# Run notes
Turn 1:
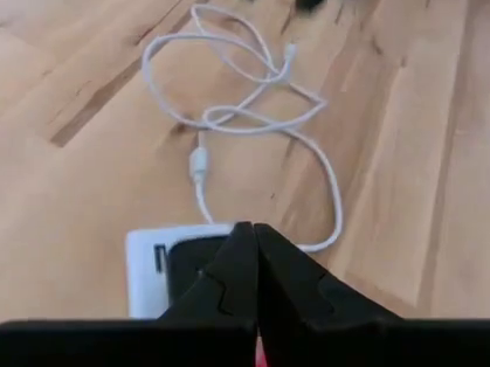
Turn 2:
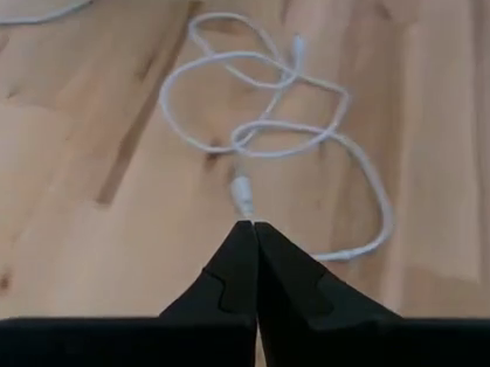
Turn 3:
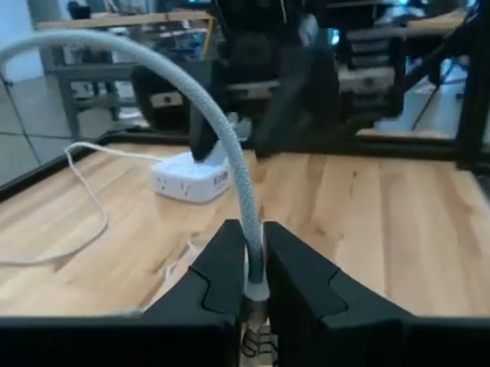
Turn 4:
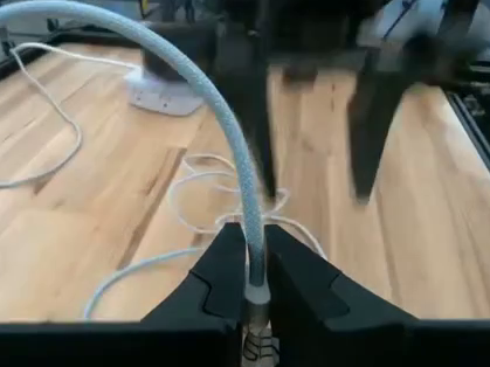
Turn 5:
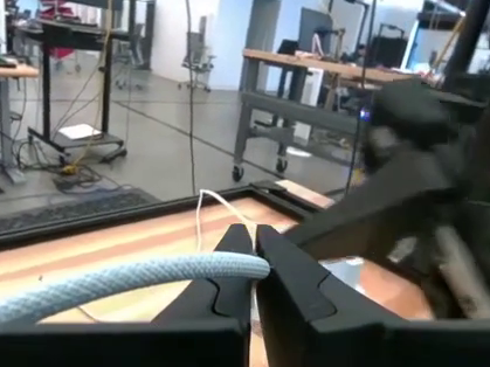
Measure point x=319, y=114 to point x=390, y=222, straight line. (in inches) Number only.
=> 94.2
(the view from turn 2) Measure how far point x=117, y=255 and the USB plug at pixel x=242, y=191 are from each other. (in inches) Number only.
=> 3.3
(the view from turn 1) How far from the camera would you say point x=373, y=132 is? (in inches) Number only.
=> 11.3
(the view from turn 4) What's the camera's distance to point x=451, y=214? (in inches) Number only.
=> 16.0
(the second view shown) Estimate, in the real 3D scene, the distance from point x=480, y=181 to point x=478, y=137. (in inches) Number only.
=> 1.4
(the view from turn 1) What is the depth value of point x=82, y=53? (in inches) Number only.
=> 10.2
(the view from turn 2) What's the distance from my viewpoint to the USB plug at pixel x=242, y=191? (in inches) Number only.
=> 9.3
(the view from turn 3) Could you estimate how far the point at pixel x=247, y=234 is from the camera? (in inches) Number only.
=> 3.8
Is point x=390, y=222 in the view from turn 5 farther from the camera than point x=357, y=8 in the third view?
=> no
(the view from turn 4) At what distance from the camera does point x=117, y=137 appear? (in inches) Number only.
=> 18.9
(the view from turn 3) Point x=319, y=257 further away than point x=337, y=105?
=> no
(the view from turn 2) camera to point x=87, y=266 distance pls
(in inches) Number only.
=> 8.3
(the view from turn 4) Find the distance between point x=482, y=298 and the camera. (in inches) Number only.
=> 12.9
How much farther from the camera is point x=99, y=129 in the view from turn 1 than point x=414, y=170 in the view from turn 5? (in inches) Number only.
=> 2.7
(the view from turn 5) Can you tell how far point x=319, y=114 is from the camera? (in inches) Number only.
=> 97.5
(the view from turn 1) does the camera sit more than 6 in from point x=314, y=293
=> no
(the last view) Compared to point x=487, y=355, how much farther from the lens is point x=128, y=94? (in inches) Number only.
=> 172.9
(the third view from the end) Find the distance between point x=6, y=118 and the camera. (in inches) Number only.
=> 144.4
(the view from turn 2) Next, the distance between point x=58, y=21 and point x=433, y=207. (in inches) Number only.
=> 12.3
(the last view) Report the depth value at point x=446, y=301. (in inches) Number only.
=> 6.5
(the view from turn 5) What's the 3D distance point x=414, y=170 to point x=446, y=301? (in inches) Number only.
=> 2.3
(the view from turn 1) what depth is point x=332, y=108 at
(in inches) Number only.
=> 11.4
